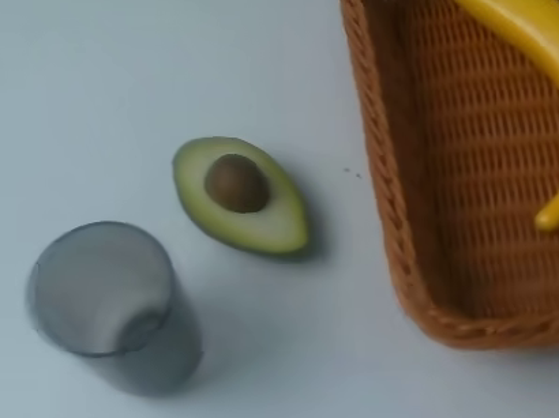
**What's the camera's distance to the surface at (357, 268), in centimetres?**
49.9

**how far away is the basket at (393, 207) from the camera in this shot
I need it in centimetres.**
44.7

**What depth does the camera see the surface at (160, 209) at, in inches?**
20.8

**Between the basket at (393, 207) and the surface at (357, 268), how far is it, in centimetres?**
6.5

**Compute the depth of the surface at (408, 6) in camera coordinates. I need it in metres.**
0.565

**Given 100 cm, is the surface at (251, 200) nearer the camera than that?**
Yes.

